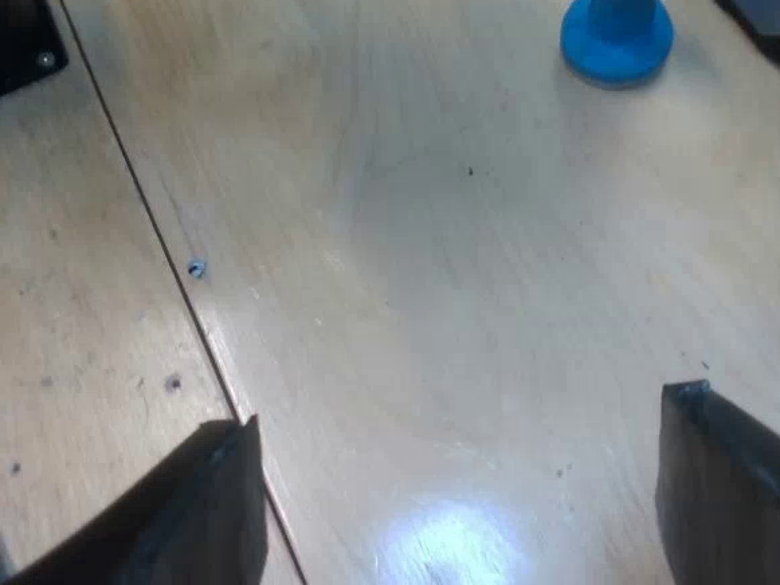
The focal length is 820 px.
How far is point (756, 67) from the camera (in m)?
0.38
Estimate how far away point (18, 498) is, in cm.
33.0
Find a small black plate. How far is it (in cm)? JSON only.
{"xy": [27, 28], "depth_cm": 40.7}
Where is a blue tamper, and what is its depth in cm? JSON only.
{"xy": [618, 22], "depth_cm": 35.5}
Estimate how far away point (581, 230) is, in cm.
35.5
